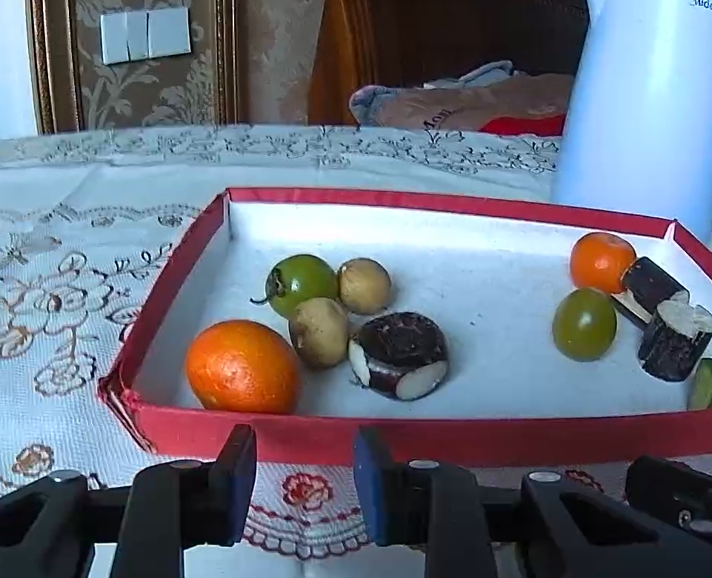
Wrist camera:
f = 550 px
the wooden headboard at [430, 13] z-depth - 1.329 m
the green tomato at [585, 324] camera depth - 0.251 m
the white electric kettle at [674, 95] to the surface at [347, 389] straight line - 0.328 m
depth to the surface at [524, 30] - 1.709 m
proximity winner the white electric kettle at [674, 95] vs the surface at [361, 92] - The white electric kettle at [674, 95]
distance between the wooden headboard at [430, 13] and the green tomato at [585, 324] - 1.312 m
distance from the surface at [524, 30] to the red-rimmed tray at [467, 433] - 1.873 m
